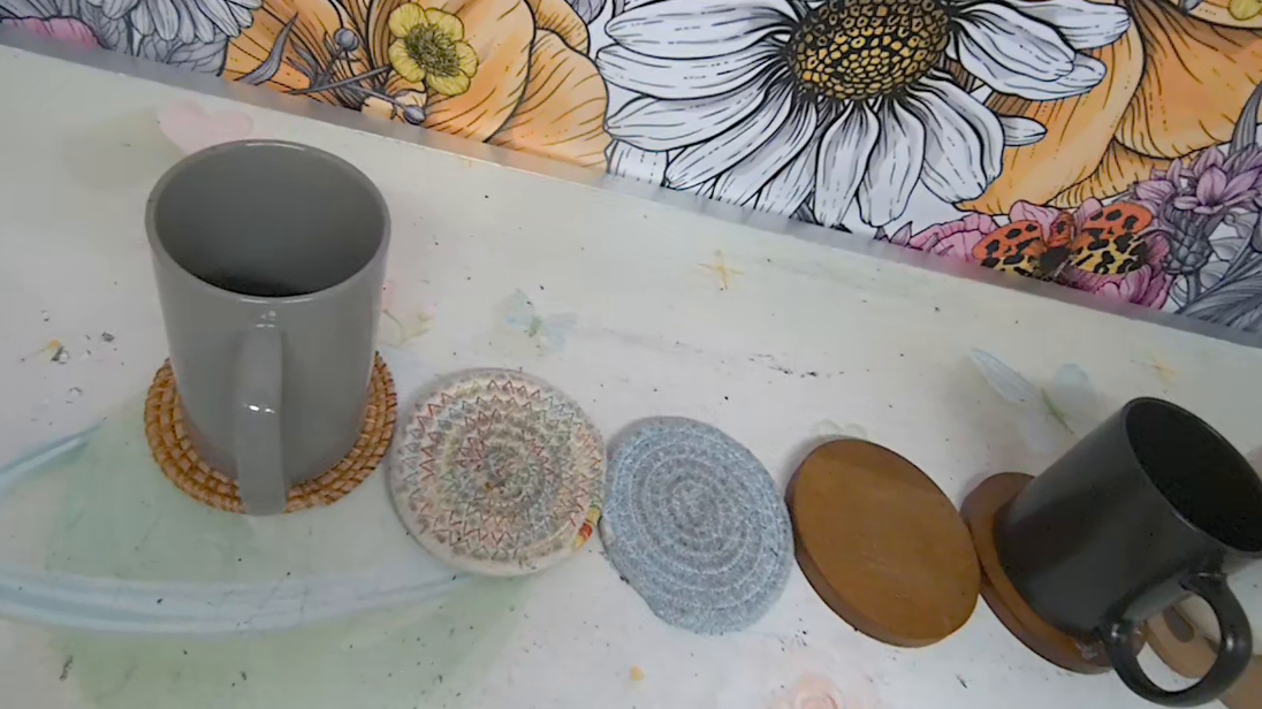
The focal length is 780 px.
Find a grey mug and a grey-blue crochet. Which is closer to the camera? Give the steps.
Grey mug: at (267, 221), depth: about 31.4 cm
Grey-blue crochet: at (697, 533), depth: about 38.6 cm
Depths: 31.4 < 38.6
Closer: grey mug
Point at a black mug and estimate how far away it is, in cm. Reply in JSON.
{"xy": [1142, 513], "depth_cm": 35.7}
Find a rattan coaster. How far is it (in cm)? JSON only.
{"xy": [198, 480], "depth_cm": 32.9}
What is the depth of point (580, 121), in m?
0.558
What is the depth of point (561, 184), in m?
0.535
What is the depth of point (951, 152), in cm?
58.2
